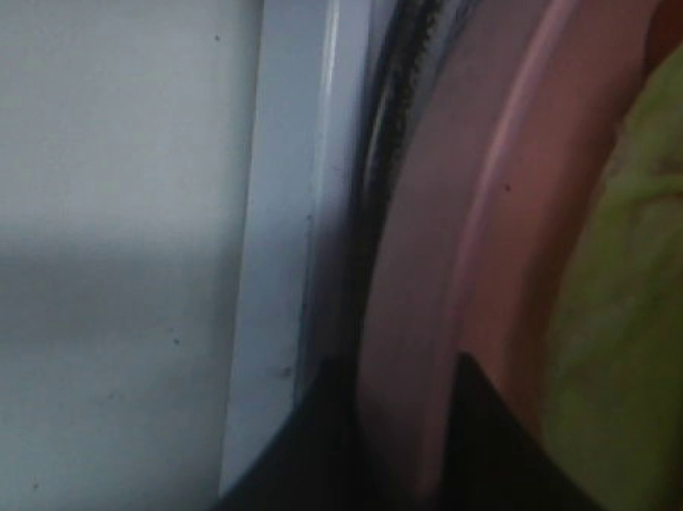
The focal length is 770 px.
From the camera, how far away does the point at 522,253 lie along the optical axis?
124mm

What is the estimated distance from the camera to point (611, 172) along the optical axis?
4.82 inches

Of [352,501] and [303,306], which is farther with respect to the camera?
[303,306]

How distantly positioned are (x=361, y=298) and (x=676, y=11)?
70 mm

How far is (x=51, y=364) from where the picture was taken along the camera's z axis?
15.5 cm

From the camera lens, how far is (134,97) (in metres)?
0.15

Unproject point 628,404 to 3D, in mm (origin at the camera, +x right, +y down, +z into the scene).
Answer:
(47, 24, 124)

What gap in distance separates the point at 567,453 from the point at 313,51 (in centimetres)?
7.6

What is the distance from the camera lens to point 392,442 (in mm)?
93

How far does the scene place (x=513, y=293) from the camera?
0.12 m

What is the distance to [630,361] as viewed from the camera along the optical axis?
12.3cm

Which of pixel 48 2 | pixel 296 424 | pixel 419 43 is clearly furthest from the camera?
pixel 48 2

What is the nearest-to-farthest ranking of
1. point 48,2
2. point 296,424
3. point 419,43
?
point 296,424 < point 419,43 < point 48,2

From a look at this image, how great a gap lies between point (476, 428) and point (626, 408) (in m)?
0.04

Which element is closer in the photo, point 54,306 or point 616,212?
point 616,212

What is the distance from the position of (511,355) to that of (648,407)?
24mm

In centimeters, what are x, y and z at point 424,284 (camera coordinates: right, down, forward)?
(1.0, 0.3, 9.0)

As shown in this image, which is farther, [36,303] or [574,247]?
[36,303]

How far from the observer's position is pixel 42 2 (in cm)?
14.5

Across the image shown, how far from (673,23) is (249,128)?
88 millimetres

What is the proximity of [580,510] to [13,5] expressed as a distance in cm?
12.8

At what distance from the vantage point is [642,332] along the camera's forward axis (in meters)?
0.12

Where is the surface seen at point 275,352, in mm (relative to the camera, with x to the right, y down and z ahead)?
(-10, 15, 123)
